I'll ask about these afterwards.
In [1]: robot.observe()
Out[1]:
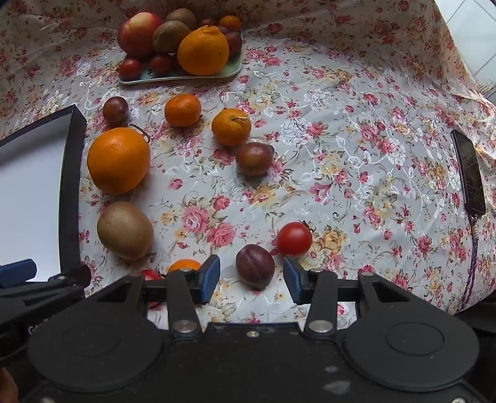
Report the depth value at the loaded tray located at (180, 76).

26.5 centimetres

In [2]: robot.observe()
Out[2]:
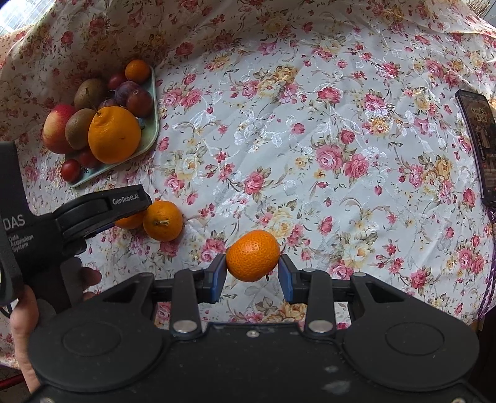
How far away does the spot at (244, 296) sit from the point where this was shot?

22.1 centimetres

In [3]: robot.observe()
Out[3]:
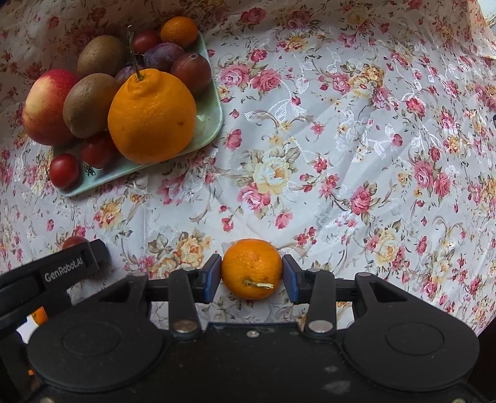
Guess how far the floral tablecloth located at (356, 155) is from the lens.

18.1 centimetres

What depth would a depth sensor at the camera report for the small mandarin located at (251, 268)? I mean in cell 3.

12.2 centimetres

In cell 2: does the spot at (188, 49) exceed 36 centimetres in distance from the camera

no

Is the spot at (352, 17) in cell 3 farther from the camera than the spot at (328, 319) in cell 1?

yes

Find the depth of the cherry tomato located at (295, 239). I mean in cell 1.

20.5 centimetres

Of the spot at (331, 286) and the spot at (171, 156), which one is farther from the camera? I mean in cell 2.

the spot at (171, 156)

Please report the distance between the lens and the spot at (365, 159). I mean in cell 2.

21.6 centimetres

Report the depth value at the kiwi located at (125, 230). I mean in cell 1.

17.6 centimetres

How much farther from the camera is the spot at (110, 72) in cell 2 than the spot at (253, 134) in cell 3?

6.9 centimetres

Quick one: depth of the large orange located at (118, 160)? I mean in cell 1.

17.7 centimetres

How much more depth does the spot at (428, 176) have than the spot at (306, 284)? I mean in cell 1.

18.0 centimetres

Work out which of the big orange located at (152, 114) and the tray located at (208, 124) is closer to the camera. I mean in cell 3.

the big orange

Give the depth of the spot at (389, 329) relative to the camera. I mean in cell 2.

4.9 centimetres

